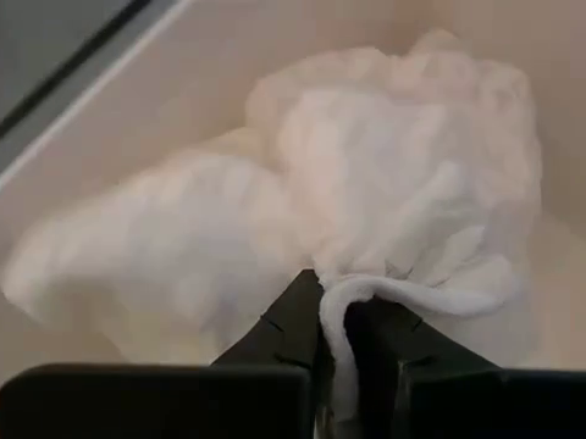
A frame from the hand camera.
How far away does the white garment near (336, 320) sit from the point where this was shot? In mm, please. No need to be exact. Number only. 80
Given the spot at pixel (326, 296) and the spot at pixel (79, 373), return the one closer to the camera. spot at pixel (79, 373)
Compared with the spot at pixel (488, 373), is the spot at pixel (285, 351) closer to the camera? Answer yes or no. no
How far away from the viewer does the spot at pixel (438, 349) sit? In mm, please. No need to be exact. Number only. 64
